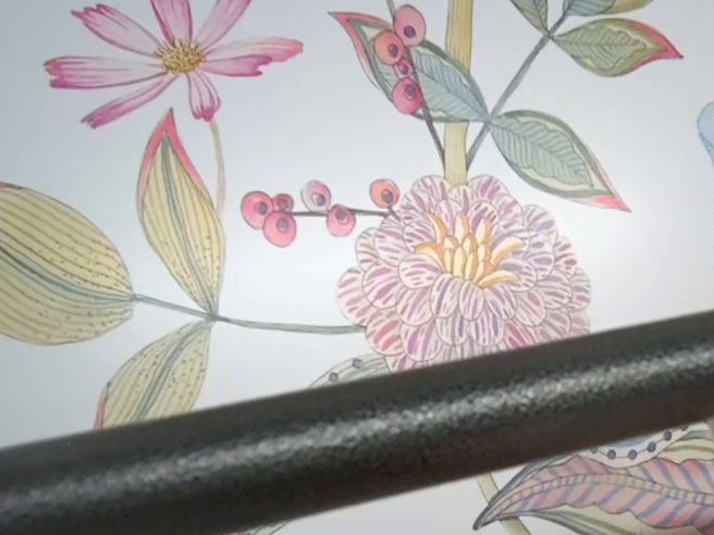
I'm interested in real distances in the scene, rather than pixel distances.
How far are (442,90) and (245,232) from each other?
0.319 ft

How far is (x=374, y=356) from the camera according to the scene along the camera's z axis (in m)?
0.29

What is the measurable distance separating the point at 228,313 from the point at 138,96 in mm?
83

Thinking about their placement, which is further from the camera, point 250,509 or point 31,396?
point 31,396

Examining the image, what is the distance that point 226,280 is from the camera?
11.69 inches

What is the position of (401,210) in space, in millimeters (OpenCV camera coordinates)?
(20, -21, 306)

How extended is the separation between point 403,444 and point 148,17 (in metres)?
0.26

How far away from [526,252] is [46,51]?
190 mm

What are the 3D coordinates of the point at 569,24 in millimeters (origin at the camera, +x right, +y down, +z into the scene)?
(95, -100, 327)

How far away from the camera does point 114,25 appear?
1.038 feet

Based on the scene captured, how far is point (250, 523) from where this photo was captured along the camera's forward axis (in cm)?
9.8

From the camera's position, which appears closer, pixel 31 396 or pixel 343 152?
pixel 31 396

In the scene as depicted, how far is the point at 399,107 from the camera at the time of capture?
31.6cm

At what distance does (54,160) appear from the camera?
30.4cm

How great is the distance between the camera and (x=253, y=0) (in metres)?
0.32

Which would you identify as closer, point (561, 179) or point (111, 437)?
point (111, 437)

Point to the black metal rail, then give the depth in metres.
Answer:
(284, 446), 0.096 metres

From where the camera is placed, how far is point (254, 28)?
319 mm
